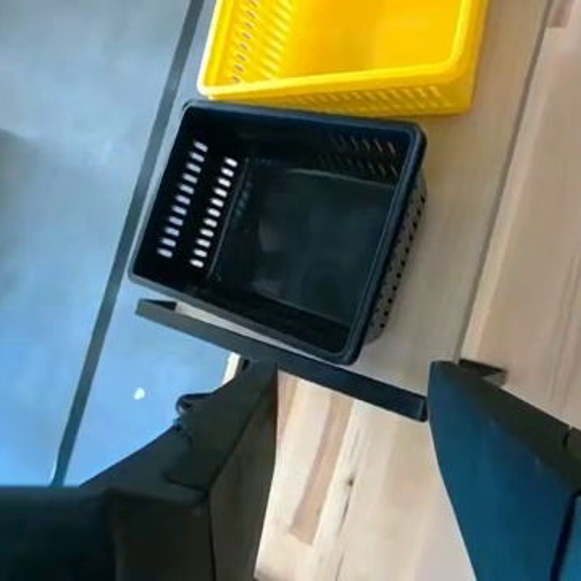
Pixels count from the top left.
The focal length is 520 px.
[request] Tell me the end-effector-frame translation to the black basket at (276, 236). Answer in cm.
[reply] left 3.6, down 2.4, forward 23.4
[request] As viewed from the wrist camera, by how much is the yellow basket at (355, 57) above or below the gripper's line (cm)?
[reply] up 8.4
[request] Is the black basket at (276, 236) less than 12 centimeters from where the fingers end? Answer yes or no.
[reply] no
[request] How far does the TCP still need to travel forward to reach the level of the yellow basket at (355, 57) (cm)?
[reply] 25.8
